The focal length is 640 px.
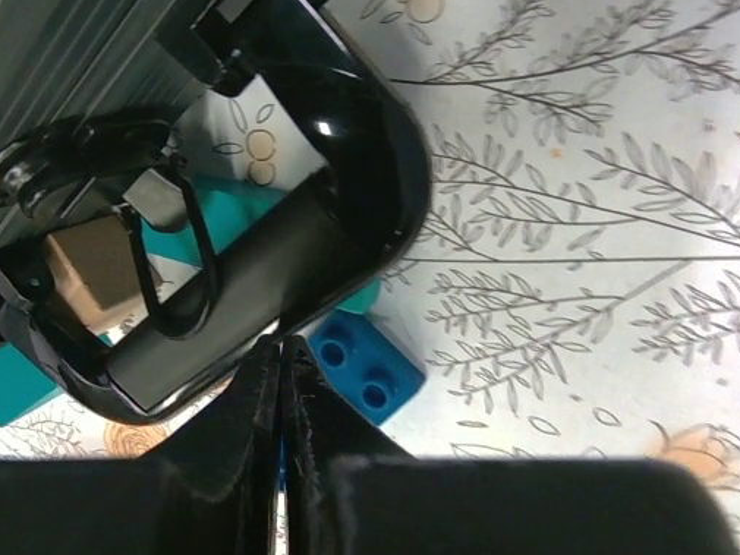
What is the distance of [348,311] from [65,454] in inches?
6.39

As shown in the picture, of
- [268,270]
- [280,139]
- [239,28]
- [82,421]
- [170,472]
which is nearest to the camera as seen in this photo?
[170,472]

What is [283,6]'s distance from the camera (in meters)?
0.119

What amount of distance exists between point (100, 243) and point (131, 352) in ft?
0.143

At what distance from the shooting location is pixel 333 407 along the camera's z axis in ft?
0.324

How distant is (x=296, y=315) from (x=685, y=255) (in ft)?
0.288

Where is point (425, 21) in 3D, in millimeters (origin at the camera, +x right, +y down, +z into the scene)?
(13, -62, 154)

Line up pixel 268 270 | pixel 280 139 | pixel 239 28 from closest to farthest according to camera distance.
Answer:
pixel 239 28 → pixel 268 270 → pixel 280 139

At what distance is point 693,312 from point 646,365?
1.6cm

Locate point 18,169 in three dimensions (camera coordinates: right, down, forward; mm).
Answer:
(-77, -24, 129)

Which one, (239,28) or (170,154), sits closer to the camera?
(239,28)

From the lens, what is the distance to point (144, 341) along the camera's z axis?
0.550 ft

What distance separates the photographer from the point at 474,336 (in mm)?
174

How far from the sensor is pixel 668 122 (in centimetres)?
14.3

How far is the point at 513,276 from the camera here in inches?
6.50

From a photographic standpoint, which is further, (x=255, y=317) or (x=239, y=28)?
(x=255, y=317)

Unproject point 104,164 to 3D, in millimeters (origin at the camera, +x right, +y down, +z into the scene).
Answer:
(-63, -27, 143)

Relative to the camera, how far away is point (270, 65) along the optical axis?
0.124 meters

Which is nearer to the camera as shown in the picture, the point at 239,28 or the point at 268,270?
the point at 239,28

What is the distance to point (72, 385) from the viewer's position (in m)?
0.183

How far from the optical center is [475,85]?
155 mm
